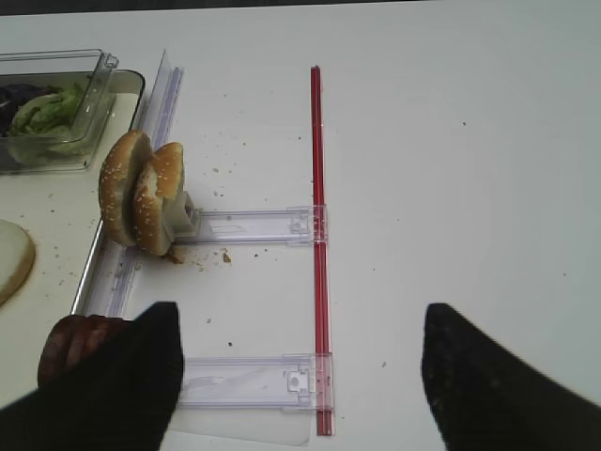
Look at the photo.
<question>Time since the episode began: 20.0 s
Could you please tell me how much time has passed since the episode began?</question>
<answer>20.0 s</answer>
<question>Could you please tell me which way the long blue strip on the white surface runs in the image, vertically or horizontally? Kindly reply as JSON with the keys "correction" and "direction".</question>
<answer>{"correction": "The long strip is red, not blue.", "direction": "vertically"}</answer>
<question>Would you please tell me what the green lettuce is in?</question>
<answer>A clear plastic container</answer>
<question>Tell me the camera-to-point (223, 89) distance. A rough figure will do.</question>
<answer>Approximately 53 cm</answer>
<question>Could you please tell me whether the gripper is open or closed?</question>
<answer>Open</answer>
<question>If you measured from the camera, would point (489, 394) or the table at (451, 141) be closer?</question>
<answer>Point (489, 394)</answer>
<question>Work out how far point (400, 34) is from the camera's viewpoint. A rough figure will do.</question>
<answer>Approximately 58 cm</answer>
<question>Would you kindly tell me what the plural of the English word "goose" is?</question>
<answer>The plural of "goose" is "geese".</answer>
